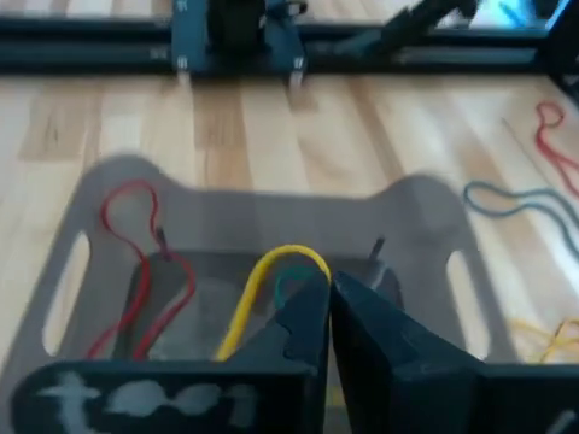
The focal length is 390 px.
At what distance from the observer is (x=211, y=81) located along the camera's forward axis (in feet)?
1.262

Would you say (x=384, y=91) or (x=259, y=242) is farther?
(x=384, y=91)

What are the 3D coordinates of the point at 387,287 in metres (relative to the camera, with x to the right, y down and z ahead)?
(0.066, 0.048, 0.262)

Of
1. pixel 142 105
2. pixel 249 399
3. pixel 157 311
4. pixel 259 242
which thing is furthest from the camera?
pixel 142 105

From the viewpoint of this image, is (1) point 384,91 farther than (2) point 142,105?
Yes

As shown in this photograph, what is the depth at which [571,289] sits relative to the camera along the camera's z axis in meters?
0.277

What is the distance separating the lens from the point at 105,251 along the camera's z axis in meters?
0.211

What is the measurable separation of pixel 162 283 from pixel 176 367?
0.223 metres

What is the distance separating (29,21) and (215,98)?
0.677ft

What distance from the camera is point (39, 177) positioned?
293 millimetres

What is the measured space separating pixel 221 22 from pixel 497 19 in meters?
0.364

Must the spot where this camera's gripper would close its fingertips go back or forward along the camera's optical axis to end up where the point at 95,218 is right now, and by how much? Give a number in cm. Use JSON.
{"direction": "forward", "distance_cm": 9.2}

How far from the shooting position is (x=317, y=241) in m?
0.267

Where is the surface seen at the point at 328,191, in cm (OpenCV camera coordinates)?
(3.1, -2.1, 31.2)

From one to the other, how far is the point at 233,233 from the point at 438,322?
5.76 inches

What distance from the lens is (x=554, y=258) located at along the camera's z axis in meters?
0.293

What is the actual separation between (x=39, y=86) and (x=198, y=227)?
0.235m

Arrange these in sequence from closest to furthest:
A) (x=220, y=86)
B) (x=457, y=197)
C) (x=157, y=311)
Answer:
(x=457, y=197) → (x=157, y=311) → (x=220, y=86)

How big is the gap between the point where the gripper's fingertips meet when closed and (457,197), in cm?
12.7

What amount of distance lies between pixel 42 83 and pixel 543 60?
534 millimetres

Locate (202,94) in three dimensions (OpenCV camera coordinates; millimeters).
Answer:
(-83, -116, 372)

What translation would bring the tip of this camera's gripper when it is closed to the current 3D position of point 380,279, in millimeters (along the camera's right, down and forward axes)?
(50, 22, 156)

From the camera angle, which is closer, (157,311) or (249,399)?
(249,399)

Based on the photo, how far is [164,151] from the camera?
32.2 centimetres

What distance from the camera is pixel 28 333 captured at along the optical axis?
148 mm

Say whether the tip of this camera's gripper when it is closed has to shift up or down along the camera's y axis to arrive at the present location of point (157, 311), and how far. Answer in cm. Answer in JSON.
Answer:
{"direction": "down", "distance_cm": 3.7}

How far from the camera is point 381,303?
3.27 inches
